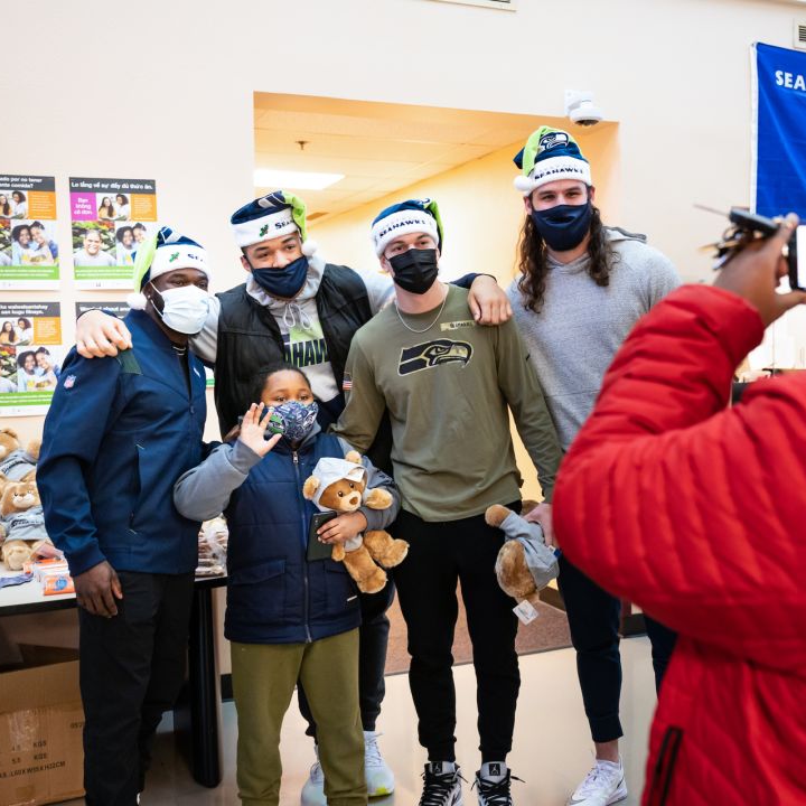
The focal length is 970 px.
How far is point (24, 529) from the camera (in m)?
3.391
